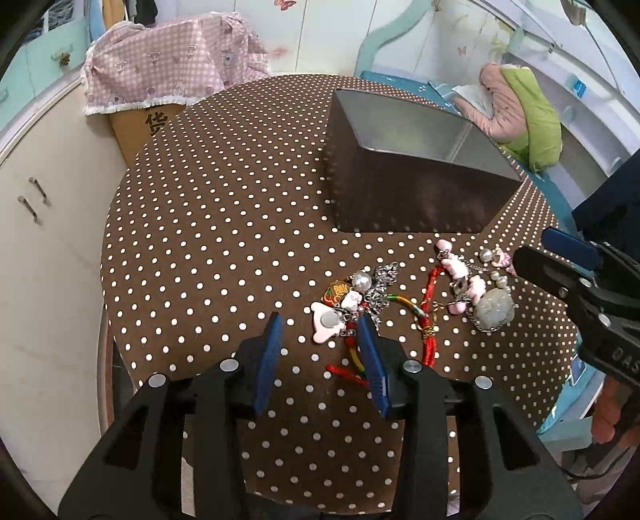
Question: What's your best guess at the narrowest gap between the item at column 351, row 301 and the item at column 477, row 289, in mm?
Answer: 81

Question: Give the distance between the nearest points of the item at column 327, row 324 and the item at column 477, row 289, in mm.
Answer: 91

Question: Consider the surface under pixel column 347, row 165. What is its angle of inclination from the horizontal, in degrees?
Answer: 87

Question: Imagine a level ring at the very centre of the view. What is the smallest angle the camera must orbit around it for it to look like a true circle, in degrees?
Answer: 32

